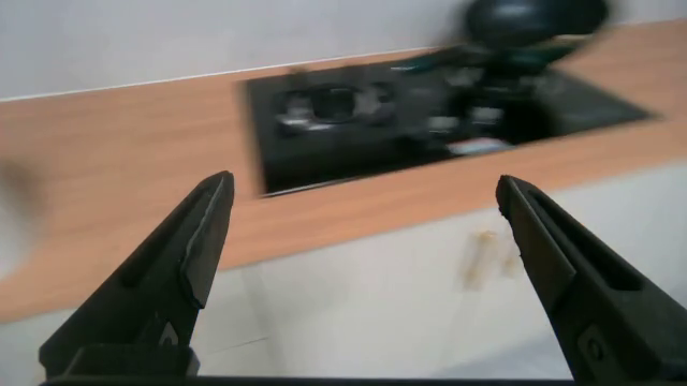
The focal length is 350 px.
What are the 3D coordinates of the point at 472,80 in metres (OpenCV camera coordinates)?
(0.269, -0.230, 0.713)

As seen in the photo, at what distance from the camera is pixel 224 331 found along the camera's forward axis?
0.523 m

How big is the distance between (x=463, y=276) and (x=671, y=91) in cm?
54.4

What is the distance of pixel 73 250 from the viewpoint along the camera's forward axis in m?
0.442

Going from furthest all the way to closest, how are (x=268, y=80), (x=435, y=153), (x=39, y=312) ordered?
(x=268, y=80) → (x=435, y=153) → (x=39, y=312)

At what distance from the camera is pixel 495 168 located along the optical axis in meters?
0.529

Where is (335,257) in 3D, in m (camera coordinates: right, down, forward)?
(-0.008, 0.085, 0.463)

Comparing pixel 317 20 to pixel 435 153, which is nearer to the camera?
pixel 435 153

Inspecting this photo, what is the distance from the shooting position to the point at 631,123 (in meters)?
0.593

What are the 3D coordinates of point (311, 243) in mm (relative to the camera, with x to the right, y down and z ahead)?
(-37, 64, 440)

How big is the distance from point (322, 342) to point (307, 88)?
495mm

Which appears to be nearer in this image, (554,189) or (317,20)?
(554,189)

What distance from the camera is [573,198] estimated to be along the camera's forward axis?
502 millimetres

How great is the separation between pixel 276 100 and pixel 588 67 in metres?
0.671

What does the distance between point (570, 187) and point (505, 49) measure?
317 mm

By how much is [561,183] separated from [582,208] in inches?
2.89

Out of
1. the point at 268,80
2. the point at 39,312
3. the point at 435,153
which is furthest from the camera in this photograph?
the point at 268,80

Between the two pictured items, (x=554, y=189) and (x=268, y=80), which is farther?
(x=268, y=80)

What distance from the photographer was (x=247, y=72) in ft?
2.746

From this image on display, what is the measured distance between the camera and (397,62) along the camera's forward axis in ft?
2.741

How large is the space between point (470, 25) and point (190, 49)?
2.014 feet

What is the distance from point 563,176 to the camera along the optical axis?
1.652 feet

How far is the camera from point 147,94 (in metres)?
0.767
